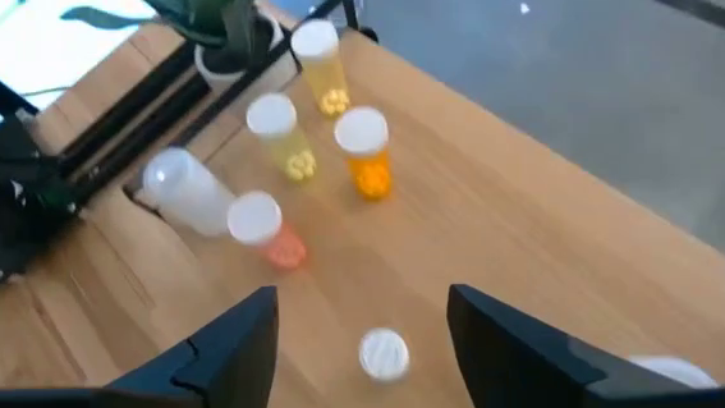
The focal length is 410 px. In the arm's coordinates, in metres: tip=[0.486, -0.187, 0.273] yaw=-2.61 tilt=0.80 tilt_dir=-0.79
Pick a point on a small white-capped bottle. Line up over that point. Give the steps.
Small white-capped bottle: pixel (385, 354)
Where the gripper would land: (395, 338)
Offset right in the image ≈ -0.004 m
Offset up in the image ≈ -0.007 m
Image right, in the arm's axes = (cos(yaw), sin(yaw)) = (cos(-2.61), sin(-2.61)) = (-0.862, -0.507)
Image up, in the arm's axes = (-sin(yaw), cos(yaw)) = (0.507, -0.862)
Move = offset right × image right + offset up × image up = -0.004 × (-0.862, -0.507) + (-0.007) × (0.507, -0.862) = (0.000, 0.008) m
Target = tip + move = (0.486, -0.187) + (0.000, 0.008) = (0.486, -0.179) m
Length of the move = √(0.000² + 0.008²) = 0.008 m
Already lined up (within 0.02 m)? 0.008 < 0.02, so yes
